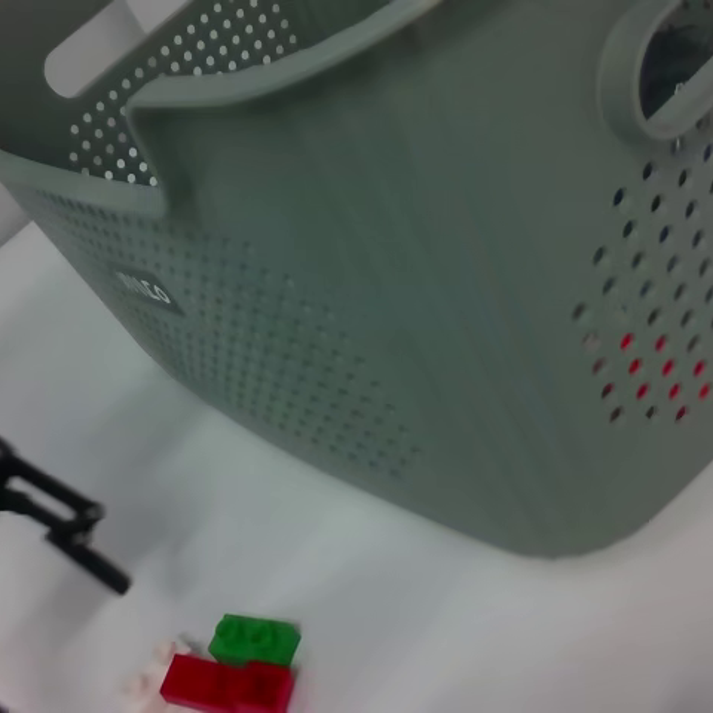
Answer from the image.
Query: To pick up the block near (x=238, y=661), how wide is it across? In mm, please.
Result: 16 mm
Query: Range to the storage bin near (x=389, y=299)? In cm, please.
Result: 22 cm
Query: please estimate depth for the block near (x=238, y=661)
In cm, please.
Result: 33 cm
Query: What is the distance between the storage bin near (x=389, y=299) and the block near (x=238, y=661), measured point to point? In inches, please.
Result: 7 in
